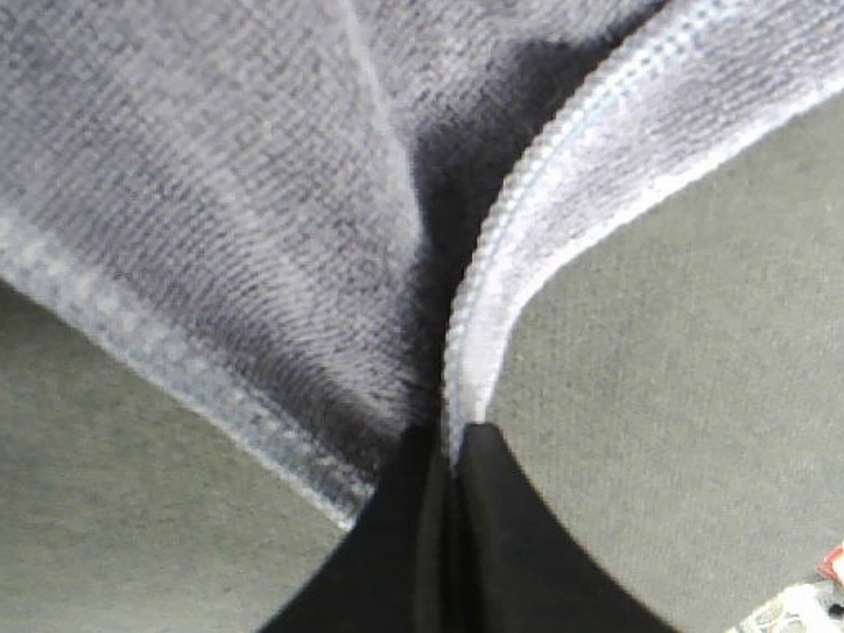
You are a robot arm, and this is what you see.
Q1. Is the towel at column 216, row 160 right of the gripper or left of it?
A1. For the towel at column 216, row 160, it's left.

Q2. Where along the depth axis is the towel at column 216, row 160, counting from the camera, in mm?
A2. Looks like 105 mm.

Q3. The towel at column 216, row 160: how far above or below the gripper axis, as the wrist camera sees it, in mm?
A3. That's 49 mm up, gripper frame.

